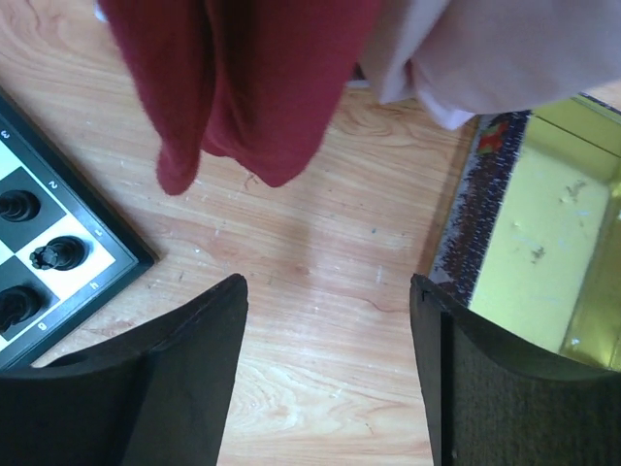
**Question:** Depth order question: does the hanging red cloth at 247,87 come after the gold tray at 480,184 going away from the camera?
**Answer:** No.

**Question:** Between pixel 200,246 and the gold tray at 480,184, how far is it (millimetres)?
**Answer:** Roughly 172 millimetres in a straight line.

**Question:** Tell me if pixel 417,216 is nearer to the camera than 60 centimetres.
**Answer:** Yes.

